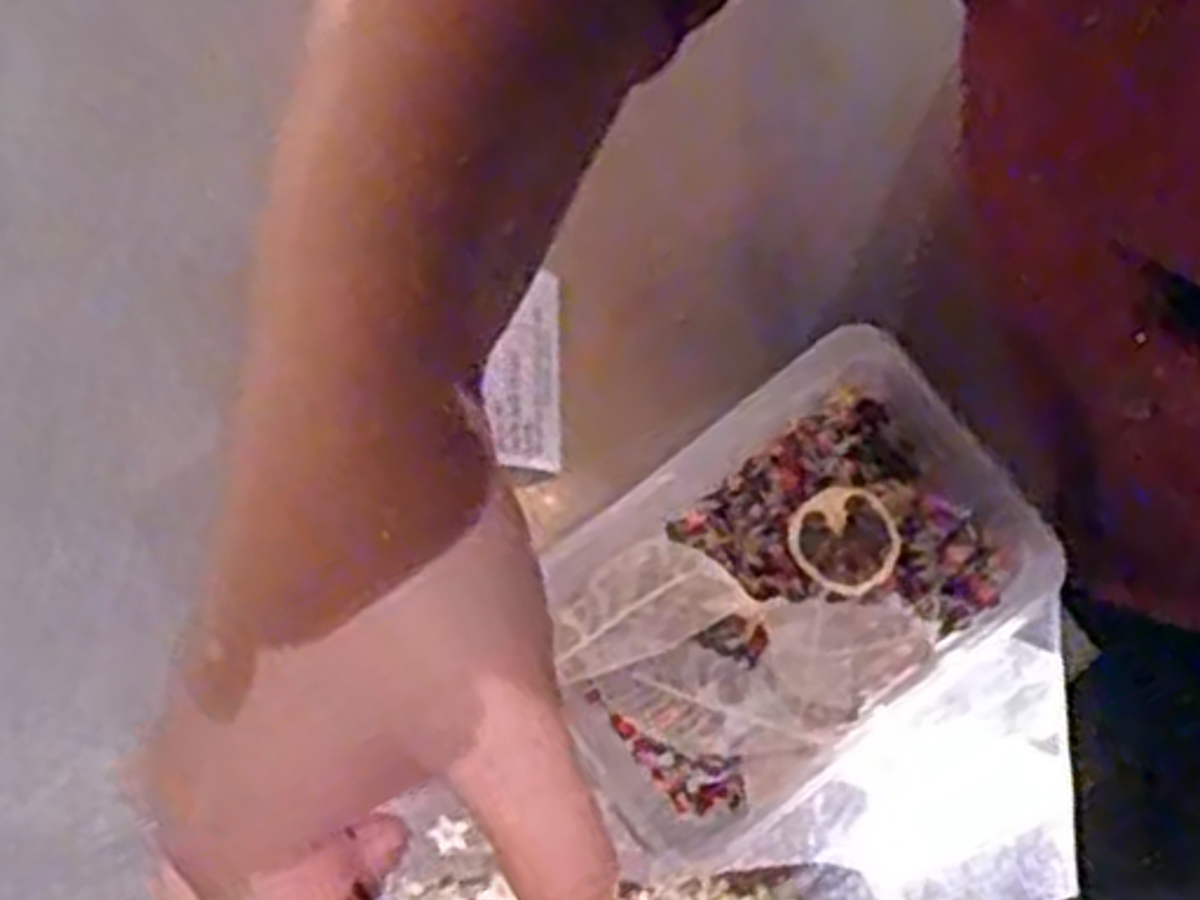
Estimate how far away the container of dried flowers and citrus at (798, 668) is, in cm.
57.1
